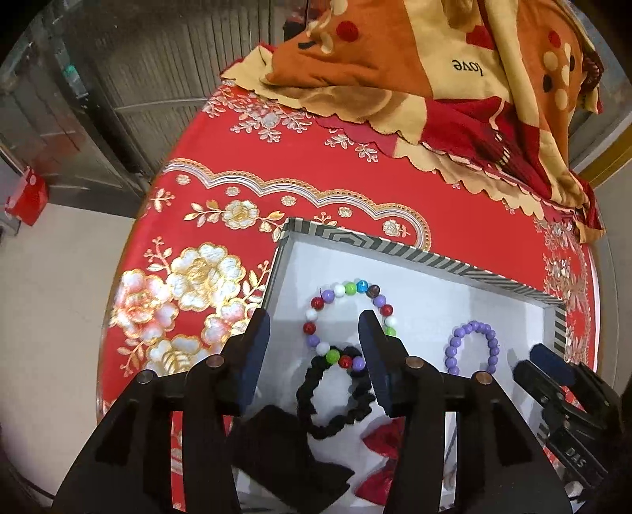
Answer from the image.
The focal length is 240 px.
- farthest of the point at (263, 235) and the point at (229, 84): point at (229, 84)
- point-to-point distance the point at (263, 235)–the point at (243, 216) (inches): 1.0
- closer to camera (the point at (158, 235) vs the point at (229, 409)): point at (229, 409)
- less depth (the point at (246, 158) vs the point at (464, 392)): point at (464, 392)
- the point at (464, 392)–the point at (158, 235) distance (inches): 8.9
- the point at (243, 216) depth (from camera) (inches): 7.8
- line length the point at (229, 84) to the point at (246, 158) (inches): 5.4
